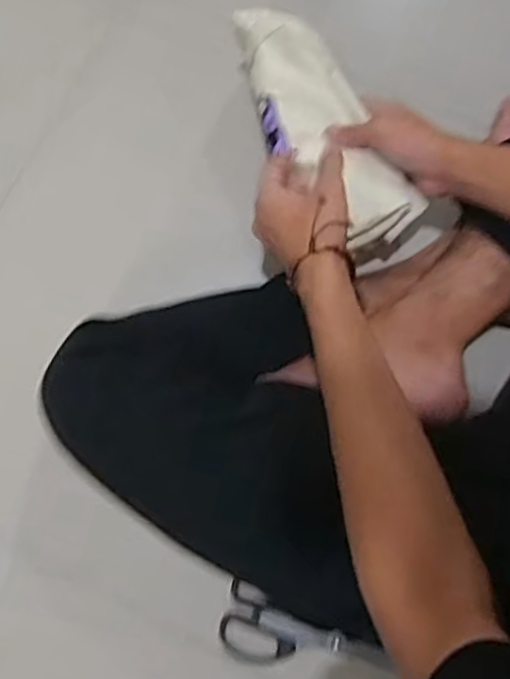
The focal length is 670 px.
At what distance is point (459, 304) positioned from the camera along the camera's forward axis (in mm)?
593

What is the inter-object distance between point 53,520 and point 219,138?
1.382ft

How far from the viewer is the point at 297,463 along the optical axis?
0.597 metres

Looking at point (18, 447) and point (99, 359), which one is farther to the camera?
point (18, 447)

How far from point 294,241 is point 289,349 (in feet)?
0.427

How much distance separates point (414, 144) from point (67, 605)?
542 mm

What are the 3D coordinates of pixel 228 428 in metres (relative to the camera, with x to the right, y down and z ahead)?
(-0.022, 0.072, 0.602)

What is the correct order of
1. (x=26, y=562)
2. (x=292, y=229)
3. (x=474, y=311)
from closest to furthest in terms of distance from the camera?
1. (x=292, y=229)
2. (x=474, y=311)
3. (x=26, y=562)

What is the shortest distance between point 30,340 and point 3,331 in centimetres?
2.8

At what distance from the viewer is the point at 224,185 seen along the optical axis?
70.9cm

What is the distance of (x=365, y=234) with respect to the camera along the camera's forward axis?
2.055ft

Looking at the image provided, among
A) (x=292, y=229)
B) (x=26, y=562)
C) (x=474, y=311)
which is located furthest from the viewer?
(x=26, y=562)

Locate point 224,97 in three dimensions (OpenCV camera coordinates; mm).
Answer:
(-34, -274, 727)

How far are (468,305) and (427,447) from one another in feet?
0.572

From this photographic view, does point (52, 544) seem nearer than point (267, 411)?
No

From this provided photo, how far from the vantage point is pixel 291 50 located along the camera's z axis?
24.24 inches

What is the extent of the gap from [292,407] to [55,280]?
0.283 meters

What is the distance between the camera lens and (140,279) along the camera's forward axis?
0.706m

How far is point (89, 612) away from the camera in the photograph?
69.7 cm

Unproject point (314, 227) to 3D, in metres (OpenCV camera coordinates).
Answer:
(0.046, -0.089, 0.518)

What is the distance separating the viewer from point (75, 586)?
0.698 metres

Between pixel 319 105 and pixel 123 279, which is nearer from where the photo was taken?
pixel 319 105

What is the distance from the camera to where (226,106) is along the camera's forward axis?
2.379ft
